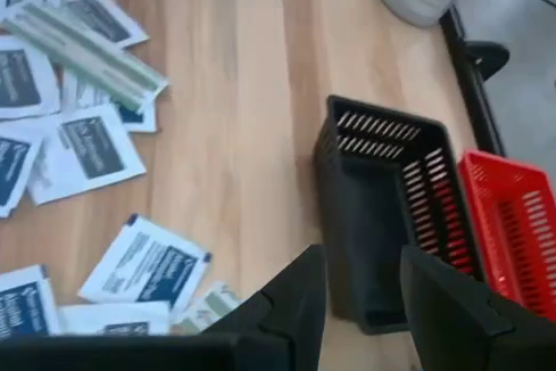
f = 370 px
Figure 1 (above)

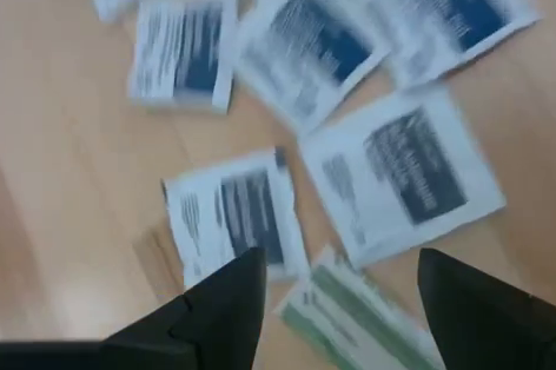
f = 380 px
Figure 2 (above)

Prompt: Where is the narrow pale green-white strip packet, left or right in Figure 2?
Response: right

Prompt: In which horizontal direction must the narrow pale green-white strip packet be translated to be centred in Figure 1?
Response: right

